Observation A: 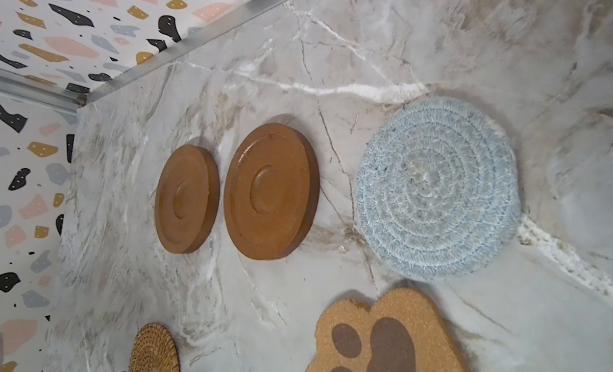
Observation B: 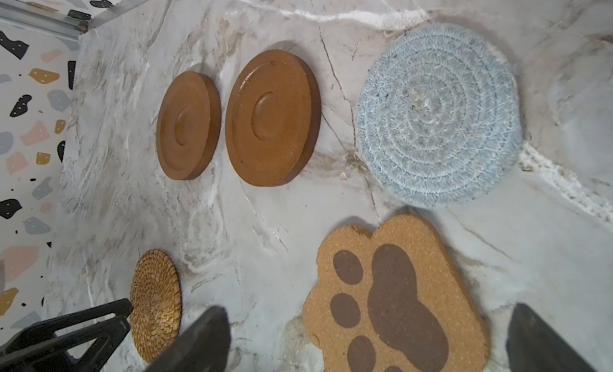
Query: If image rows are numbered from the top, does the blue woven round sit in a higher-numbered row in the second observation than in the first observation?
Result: No
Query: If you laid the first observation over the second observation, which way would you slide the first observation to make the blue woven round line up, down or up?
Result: Up
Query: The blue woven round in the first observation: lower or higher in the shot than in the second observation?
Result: Lower
